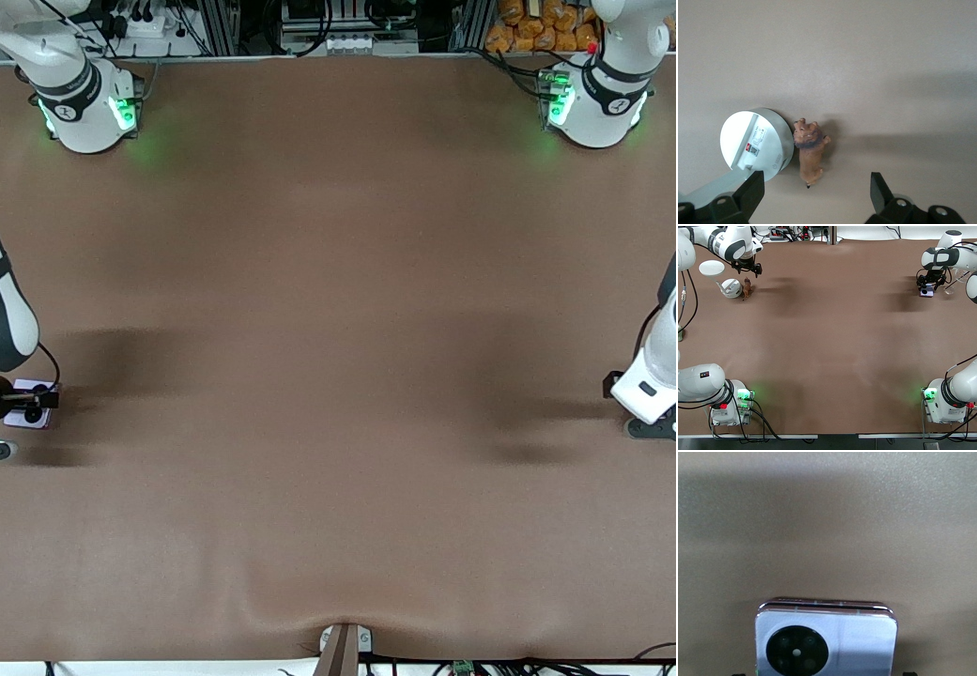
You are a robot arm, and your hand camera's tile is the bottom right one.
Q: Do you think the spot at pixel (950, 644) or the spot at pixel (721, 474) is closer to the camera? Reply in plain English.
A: The spot at pixel (721, 474), by the look of it.
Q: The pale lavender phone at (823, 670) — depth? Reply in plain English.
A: 13.8 cm.
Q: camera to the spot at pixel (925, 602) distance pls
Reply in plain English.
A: The depth is 14.2 cm.
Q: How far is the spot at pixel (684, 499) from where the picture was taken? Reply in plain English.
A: I'd say 13.0 cm.
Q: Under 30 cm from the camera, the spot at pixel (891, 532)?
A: yes
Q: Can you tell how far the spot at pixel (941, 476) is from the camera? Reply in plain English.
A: Somewhere near 12.4 cm.
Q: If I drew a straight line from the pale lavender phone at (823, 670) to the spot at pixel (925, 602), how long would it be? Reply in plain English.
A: It comes to 6.7 cm.
